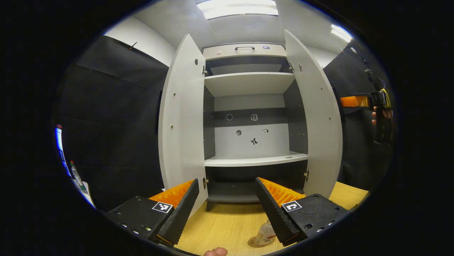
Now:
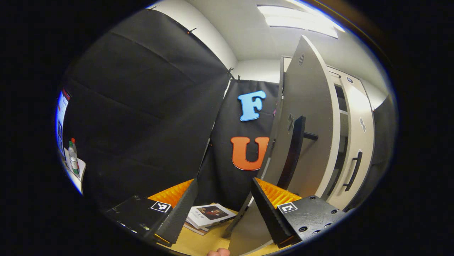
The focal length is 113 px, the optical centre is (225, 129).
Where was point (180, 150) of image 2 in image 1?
[148, 147]
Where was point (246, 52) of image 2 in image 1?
hidden
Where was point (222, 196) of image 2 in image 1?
hidden
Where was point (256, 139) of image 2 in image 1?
hidden
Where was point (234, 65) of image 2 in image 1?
hidden
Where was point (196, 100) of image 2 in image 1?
[148, 102]
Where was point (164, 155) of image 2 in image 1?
[138, 153]
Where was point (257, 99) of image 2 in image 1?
hidden
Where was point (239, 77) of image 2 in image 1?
hidden
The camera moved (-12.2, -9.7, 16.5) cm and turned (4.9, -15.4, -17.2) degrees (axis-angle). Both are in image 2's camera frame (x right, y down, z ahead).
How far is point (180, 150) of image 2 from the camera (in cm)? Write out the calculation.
Same point in image 1: (148, 147)
Lens distortion: too large to triangulate
Depth ≈ 74.9 cm
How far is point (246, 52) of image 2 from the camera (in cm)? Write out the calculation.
Same point in image 1: hidden, so can't triangulate
Depth ≈ 182.8 cm
